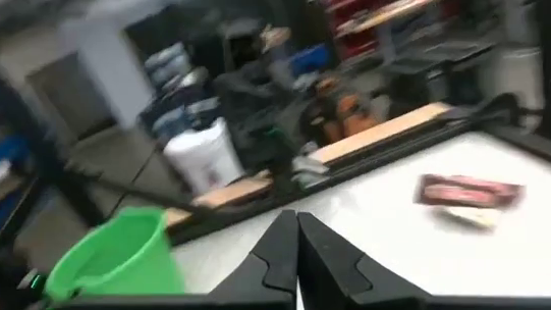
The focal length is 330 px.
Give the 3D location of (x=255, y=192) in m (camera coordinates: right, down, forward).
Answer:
(-0.043, 0.079, 0.698)

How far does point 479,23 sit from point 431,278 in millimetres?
4245

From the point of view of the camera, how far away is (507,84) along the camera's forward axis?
8.290 feet

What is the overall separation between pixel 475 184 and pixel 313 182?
0.895 ft

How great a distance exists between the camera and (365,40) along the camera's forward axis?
4.198 m

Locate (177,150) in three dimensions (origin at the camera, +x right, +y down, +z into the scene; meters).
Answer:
(-0.728, -0.033, 2.449)

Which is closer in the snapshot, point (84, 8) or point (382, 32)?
point (382, 32)

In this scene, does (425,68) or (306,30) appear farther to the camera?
(306,30)

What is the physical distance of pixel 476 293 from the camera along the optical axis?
0.344 metres

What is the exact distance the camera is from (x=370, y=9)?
3914 mm

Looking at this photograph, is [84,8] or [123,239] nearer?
[123,239]

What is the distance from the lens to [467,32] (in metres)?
3.852

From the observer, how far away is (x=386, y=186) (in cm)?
57.2

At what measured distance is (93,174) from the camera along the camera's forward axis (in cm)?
58.2

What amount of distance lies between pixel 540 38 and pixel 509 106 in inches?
53.27

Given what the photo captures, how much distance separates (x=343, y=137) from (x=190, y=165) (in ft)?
3.753

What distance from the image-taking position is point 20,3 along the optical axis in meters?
4.091
